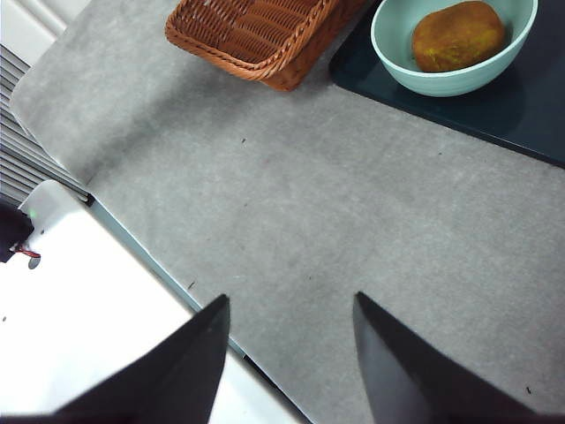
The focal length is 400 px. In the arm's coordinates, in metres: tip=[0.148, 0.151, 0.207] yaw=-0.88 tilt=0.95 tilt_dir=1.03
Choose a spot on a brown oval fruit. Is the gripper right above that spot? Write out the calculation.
Brown oval fruit: at (455, 37)
Going straight down, the gripper lands at: (404, 377)
Error right in the picture ≈ 0.080 m
Error up in the picture ≈ 0.237 m
Picture right, in the arm's axes = (cos(yaw), sin(yaw)) = (cos(-0.88), sin(-0.88)) = (0.637, -0.771)
Picture up, in the arm's axes = (-sin(yaw), cos(yaw)) = (0.771, 0.637)
Move = error right · picture right + error up · picture up = 0.080 · (0.637, -0.771) + 0.237 · (0.771, 0.637) = (0.234, 0.089) m
New position = tip + move = (0.148, 0.151) + (0.234, 0.089) = (0.382, 0.240) m
Length of the move = √(0.234² + 0.089²) = 0.250 m
Lined up (within 0.02 m)? 0.250 ≥ 0.02, so no
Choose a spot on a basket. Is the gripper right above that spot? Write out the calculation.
Basket: at (267, 41)
Going straight down, the gripper lands at: (404, 377)
Error right in the picture ≈ -0.102 m
Error up in the picture ≈ 0.357 m
Picture right, in the arm's axes = (cos(yaw), sin(yaw)) = (cos(-0.88), sin(-0.88)) = (0.637, -0.771)
Picture up, in the arm's axes = (-sin(yaw), cos(yaw)) = (0.771, 0.637)
Move = error right · picture right + error up · picture up = -0.102 · (0.637, -0.771) + 0.357 · (0.771, 0.637) = (0.210, 0.306) m
New position = tip + move = (0.148, 0.151) + (0.210, 0.306) = (0.358, 0.457) m
Length of the move = √(0.210² + 0.306²) = 0.371 m
Lined up (within 0.02 m)? 0.371 ≥ 0.02, so no
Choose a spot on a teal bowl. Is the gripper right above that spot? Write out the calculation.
Teal bowl: at (397, 17)
Going straight down, the gripper lands at: (404, 377)
Error right in the picture ≈ 0.041 m
Error up in the picture ≈ 0.284 m
Picture right, in the arm's axes = (cos(yaw), sin(yaw)) = (cos(-0.88), sin(-0.88)) = (0.637, -0.771)
Picture up, in the arm's axes = (-sin(yaw), cos(yaw)) = (0.771, 0.637)
Move = error right · picture right + error up · picture up = 0.041 · (0.637, -0.771) + 0.284 · (0.771, 0.637) = (0.245, 0.149) m
New position = tip + move = (0.148, 0.151) + (0.245, 0.149) = (0.393, 0.300) m
Length of the move = √(0.245² + 0.149²) = 0.287 m
Lined up (within 0.02 m)? 0.287 ≥ 0.02, so no
